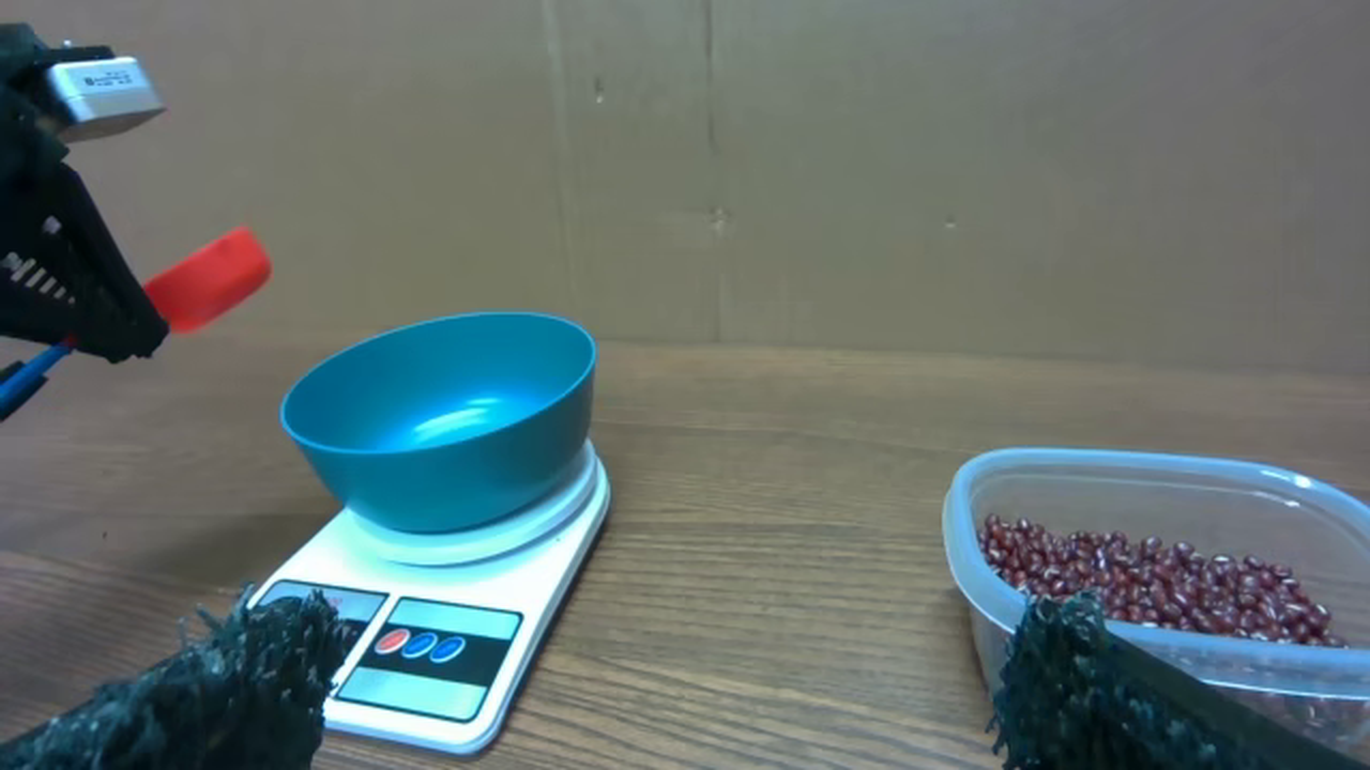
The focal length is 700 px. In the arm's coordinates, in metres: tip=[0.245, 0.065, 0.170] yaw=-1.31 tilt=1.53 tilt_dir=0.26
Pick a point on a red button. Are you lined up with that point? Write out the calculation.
Red button: at (397, 638)
Spot straight below the gripper: below the image
Error right in the image: about -0.142 m
Error up in the image: about 0.161 m
Image right, in the arm's axes = (cos(yaw), sin(yaw)) = (cos(-1.31), sin(-1.31)) = (0.258, -0.966)
Image up, in the arm's axes = (-sin(yaw), cos(yaw)) = (0.966, 0.258)
Move = error right * image right + error up * image up = -0.142 * (0.258, -0.966) + 0.161 * (0.966, 0.258) = (0.119, 0.179) m
New position = tip + move = (0.245, 0.065) + (0.119, 0.179) = (0.364, 0.244) m
Length of the move = sqrt(0.119^2 + 0.179^2) = 0.215 m
Lined up (within 0.02 m)? 0.215 >= 0.02, so no
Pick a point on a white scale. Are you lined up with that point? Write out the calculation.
White scale: at (454, 597)
Spot straight below the gripper: below the image
Error right in the image: about -0.122 m
Error up in the image: about 0.184 m
Image right, in the arm's axes = (cos(yaw), sin(yaw)) = (cos(-1.31), sin(-1.31)) = (0.258, -0.966)
Image up, in the arm's axes = (-sin(yaw), cos(yaw)) = (0.966, 0.258)
Move = error right * image right + error up * image up = -0.122 * (0.258, -0.966) + 0.184 * (0.966, 0.258) = (0.146, 0.165) m
New position = tip + move = (0.245, 0.065) + (0.146, 0.165) = (0.391, 0.230) m
Length of the move = sqrt(0.146^2 + 0.165^2) = 0.220 m
Lined up (within 0.02 m)? 0.220 >= 0.02, so no
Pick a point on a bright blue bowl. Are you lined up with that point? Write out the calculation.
Bright blue bowl: at (435, 420)
Spot straight below the gripper: below the image
Error right in the image: about -0.170 m
Error up in the image: about 0.320 m
Image right, in the arm's axes = (cos(yaw), sin(yaw)) = (cos(-1.31), sin(-1.31)) = (0.258, -0.966)
Image up, in the arm's axes = (-sin(yaw), cos(yaw)) = (0.966, 0.258)
Move = error right * image right + error up * image up = -0.170 * (0.258, -0.966) + 0.320 * (0.966, 0.258) = (0.265, 0.247) m
New position = tip + move = (0.245, 0.065) + (0.265, 0.247) = (0.510, 0.312) m
Length of the move = sqrt(0.265^2 + 0.247^2) = 0.362 m
Lined up (within 0.02 m)? 0.362 >= 0.02, so no
